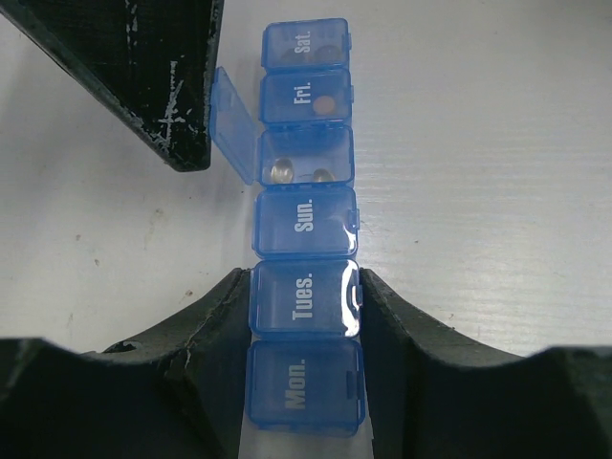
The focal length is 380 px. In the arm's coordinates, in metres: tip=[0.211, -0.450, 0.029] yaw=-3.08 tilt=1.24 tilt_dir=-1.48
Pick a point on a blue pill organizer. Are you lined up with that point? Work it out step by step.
Blue pill organizer: pixel (300, 45)
Where the gripper would land if it went straight down: (306, 278)
Error right in the image ≈ -0.001 m
Error up in the image ≈ 0.101 m
Image right, in the arm's axes = (cos(yaw), sin(yaw)) = (cos(-3.08), sin(-3.08)) = (-0.998, -0.062)
Image up, in the arm's axes = (-sin(yaw), cos(yaw)) = (0.062, -0.998)
Move = error right × image right + error up × image up = -0.001 × (-0.998, -0.062) + 0.101 × (0.062, -0.998) = (0.007, -0.101) m
Goal = tip + move = (0.211, -0.450) + (0.007, -0.101) = (0.218, -0.551) m
Length of the move = √(0.007² + (-0.101)²) = 0.101 m
Lined up (within 0.02 m)? 0.101 ≥ 0.02, so no
